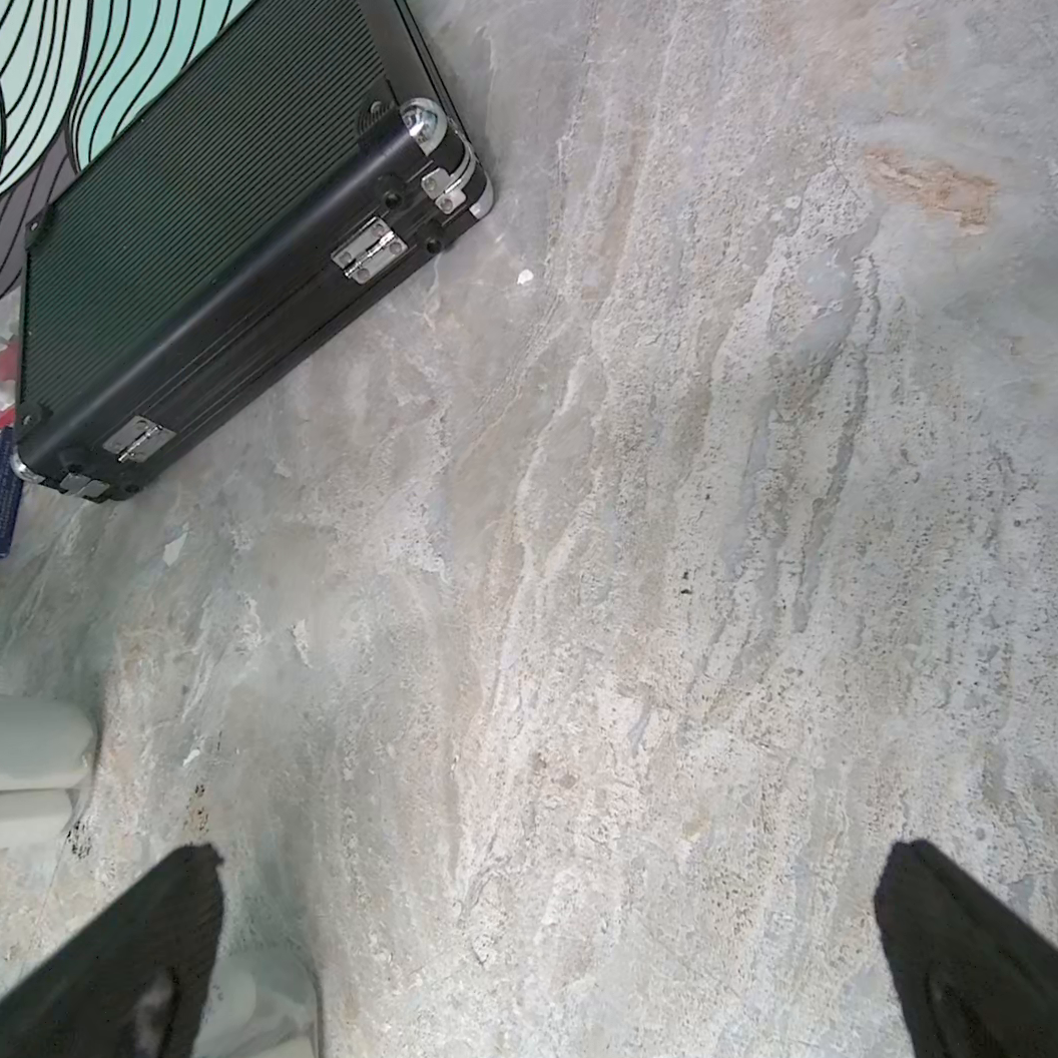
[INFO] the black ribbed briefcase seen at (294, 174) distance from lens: 33 centimeters
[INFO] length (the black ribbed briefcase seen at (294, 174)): 29 centimeters
